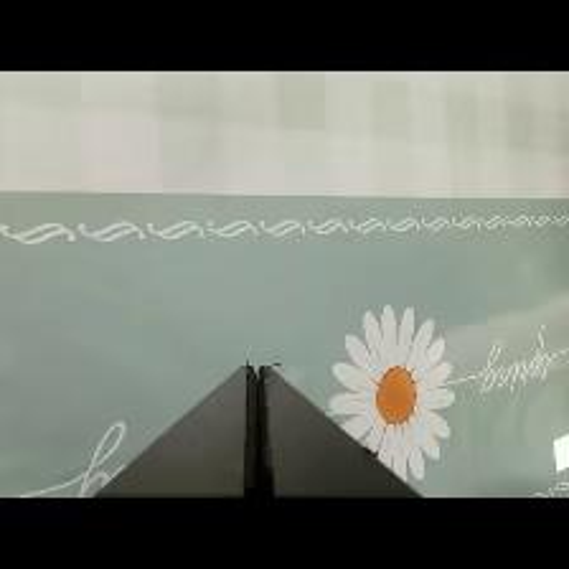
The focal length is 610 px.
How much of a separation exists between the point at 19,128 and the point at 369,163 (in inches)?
8.48

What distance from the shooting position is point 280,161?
35.2cm

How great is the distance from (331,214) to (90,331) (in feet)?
0.541

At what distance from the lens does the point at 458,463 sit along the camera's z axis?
0.433 meters

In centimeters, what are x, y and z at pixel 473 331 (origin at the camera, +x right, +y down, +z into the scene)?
(15.3, 2.7, 44.9)

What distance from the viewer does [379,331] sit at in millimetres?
393

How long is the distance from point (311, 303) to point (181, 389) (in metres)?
0.097

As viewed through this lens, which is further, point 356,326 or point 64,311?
point 356,326

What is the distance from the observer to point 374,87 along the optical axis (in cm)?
39.7

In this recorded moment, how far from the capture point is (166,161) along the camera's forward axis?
0.310 m

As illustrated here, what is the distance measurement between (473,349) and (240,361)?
20.4cm

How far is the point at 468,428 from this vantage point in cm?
44.2

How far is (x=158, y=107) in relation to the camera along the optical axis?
30.8 cm

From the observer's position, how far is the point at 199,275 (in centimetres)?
31.9

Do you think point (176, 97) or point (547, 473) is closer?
point (176, 97)

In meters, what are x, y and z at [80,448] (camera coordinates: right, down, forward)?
(-0.085, 0.070, 0.279)

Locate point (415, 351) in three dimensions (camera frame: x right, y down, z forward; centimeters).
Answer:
(10.1, 3.9, 41.1)

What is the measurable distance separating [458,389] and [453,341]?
0.035 meters

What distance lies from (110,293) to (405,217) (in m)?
0.213

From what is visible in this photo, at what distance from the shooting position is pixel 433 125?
0.430m

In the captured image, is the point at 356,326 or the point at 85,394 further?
the point at 356,326
